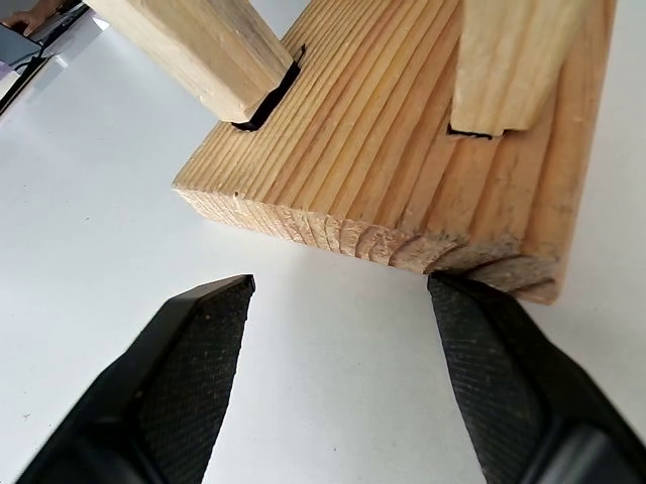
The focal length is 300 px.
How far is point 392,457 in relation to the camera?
8.1 cm

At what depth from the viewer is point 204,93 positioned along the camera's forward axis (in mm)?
125

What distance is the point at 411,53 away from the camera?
4.64 inches

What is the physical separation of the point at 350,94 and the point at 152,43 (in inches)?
2.85

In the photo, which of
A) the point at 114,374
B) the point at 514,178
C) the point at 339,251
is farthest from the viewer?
the point at 339,251

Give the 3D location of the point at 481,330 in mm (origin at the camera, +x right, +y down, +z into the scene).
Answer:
(32, 15, 64)

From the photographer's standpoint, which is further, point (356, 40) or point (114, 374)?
point (356, 40)

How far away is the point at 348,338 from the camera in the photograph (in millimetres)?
99

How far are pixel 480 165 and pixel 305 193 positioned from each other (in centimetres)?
5.3

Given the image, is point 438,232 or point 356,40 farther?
point 356,40

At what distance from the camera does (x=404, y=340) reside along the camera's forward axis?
3.65 inches

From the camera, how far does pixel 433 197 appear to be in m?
0.082

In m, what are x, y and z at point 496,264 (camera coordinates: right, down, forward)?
(0.041, 0.001, 0.077)

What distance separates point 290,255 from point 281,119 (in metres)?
0.059

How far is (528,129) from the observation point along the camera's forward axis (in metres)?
0.081

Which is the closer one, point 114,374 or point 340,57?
point 114,374

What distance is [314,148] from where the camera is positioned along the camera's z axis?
4.42 inches

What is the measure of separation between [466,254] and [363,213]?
30 mm

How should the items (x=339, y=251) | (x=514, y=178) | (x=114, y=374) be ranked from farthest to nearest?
(x=339, y=251) → (x=514, y=178) → (x=114, y=374)

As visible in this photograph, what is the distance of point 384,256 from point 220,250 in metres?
0.078

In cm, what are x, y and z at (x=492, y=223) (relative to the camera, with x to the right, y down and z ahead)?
(3.9, -0.9, 7.4)

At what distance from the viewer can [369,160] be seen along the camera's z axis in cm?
9.8
